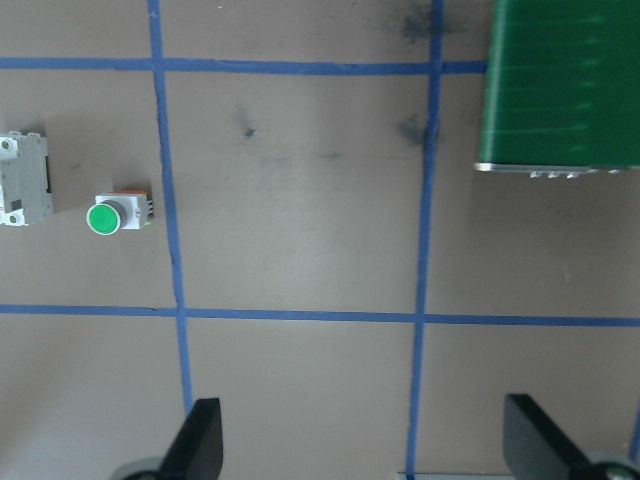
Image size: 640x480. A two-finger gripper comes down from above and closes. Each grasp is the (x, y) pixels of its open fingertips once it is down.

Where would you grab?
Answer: [[116, 183], [121, 238]]

